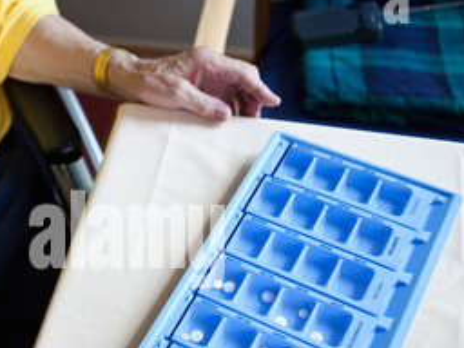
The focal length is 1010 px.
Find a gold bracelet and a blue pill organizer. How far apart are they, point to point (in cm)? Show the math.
Gold bracelet: pixel (104, 69), depth ≈ 102.0 cm
Blue pill organizer: pixel (278, 338), depth ≈ 79.3 cm
Difference across the image ≈ 29.0 cm
Depth difference = 102.0 - 79.3 = 22.7 cm
Straight-line distance = √(difference across the image² + depth difference²) = √(29.0² + 22.7²) = 36.8 cm
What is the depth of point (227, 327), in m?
0.804
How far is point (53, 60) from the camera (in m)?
1.054
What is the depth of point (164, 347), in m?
0.796
